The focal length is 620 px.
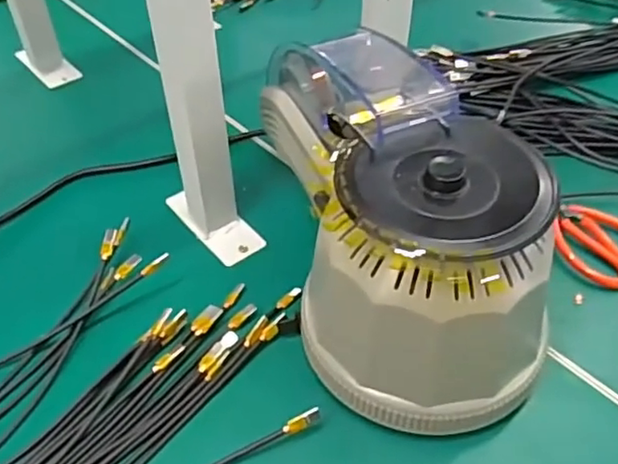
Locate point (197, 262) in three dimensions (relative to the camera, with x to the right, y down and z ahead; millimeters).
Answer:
(-88, 24, 485)

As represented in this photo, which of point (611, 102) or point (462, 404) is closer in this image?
point (462, 404)

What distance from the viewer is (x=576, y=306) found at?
1.513 ft

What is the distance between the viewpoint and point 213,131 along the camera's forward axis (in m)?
0.437

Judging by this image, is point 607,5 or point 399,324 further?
point 607,5

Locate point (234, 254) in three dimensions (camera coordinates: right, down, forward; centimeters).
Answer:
(-5.9, 1.8, 49.3)

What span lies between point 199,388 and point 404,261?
0.569 ft

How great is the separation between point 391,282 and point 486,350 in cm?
8.7

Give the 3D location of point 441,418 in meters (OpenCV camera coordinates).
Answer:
(0.077, 0.109, 0.365)

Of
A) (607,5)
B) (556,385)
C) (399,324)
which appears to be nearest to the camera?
(399,324)

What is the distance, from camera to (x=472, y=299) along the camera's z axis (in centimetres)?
31.8

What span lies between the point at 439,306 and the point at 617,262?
0.227 metres

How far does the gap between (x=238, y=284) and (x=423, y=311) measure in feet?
0.607

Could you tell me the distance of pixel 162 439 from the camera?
1.291 feet

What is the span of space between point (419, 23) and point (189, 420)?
62.2cm

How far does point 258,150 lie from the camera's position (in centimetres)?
59.8

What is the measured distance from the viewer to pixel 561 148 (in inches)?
21.58

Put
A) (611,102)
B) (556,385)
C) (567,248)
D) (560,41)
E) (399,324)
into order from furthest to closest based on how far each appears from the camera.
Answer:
1. (560,41)
2. (611,102)
3. (567,248)
4. (556,385)
5. (399,324)

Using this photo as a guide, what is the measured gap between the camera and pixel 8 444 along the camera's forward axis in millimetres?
388

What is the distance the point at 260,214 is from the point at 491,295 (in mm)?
253

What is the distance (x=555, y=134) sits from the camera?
562 millimetres

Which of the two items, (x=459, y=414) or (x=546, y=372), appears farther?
(x=546, y=372)

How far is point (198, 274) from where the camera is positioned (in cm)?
47.5
